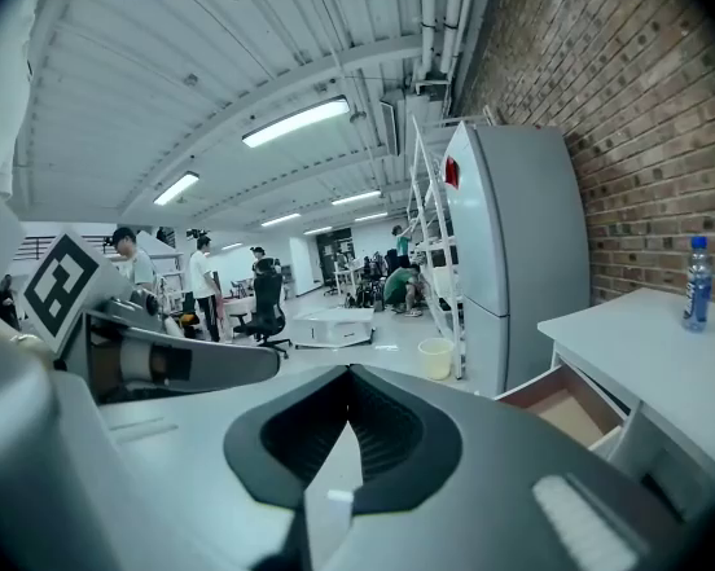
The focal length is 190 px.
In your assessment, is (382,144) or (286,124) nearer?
(286,124)

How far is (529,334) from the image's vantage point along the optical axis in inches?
27.53

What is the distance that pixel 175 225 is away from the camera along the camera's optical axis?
3268mm

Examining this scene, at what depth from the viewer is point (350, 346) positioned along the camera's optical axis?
90.16 inches

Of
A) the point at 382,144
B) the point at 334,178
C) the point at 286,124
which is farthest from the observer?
the point at 334,178

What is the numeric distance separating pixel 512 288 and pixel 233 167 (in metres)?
3.669

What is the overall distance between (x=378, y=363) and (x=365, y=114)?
98.31 inches

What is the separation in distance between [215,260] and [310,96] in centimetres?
388.8

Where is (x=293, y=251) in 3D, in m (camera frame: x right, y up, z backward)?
(-1.335, 0.694, -3.918)

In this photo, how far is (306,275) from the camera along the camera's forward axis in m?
4.073

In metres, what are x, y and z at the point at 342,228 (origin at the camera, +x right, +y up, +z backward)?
(-0.318, 1.227, -4.097)

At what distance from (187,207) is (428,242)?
4.708m

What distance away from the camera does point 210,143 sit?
5.715 feet

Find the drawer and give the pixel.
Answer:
(571, 407)

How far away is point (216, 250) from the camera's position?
3.843m

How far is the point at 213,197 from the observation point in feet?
10.475

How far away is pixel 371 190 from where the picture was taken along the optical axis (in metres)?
3.951

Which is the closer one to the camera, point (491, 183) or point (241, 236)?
point (491, 183)
